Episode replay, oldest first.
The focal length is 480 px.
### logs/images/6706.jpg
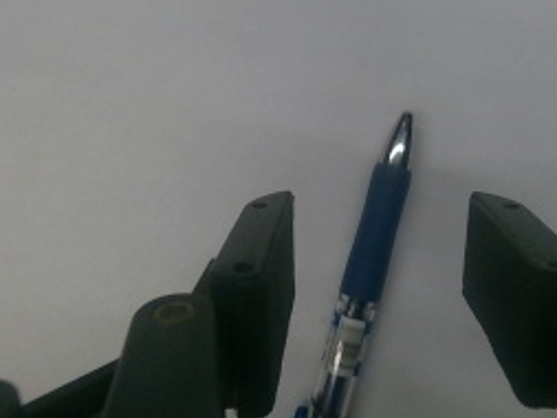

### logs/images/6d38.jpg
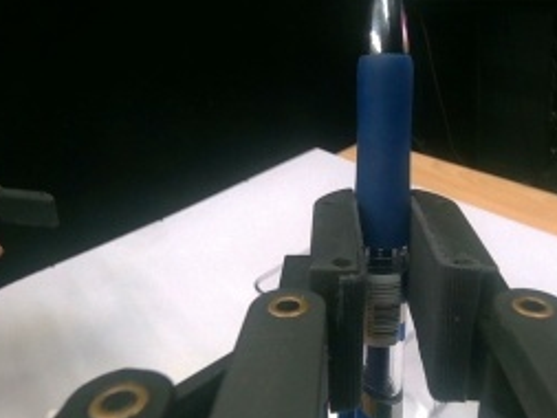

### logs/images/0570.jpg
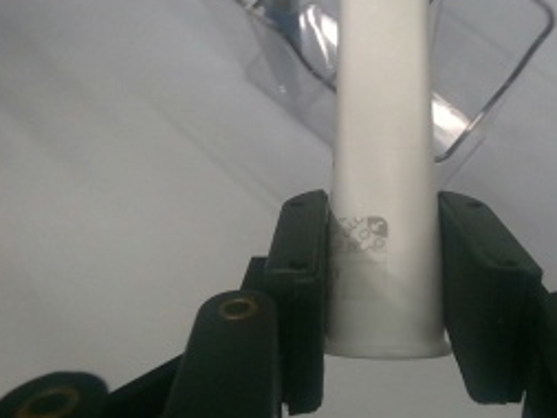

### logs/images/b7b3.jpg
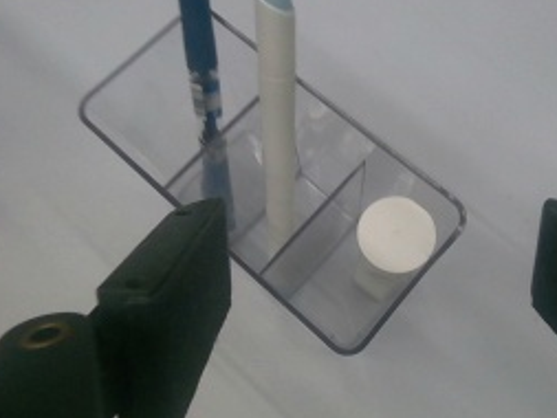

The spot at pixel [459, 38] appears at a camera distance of 11.1 in.
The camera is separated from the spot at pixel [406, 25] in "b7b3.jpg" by 11.4 in.
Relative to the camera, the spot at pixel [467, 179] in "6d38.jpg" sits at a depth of 22.8 in.
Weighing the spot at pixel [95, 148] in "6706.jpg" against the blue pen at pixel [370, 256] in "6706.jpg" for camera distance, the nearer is the blue pen at pixel [370, 256] in "6706.jpg".
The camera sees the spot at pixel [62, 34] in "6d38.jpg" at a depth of 35.4 in.
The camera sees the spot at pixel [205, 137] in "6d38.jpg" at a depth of 42.7 in.
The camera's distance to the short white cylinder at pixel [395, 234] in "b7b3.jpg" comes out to 6.4 in.
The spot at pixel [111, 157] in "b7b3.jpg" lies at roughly 11.1 in from the camera.
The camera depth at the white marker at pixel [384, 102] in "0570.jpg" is 3.3 in.
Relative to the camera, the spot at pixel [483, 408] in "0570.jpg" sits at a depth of 8.4 in.
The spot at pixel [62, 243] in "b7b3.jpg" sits 10.6 in from the camera.
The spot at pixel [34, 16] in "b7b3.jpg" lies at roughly 12.5 in from the camera.
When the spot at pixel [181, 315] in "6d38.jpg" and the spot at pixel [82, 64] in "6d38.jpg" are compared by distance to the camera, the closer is the spot at pixel [181, 315] in "6d38.jpg".
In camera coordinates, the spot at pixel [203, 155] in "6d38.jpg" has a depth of 42.8 in.
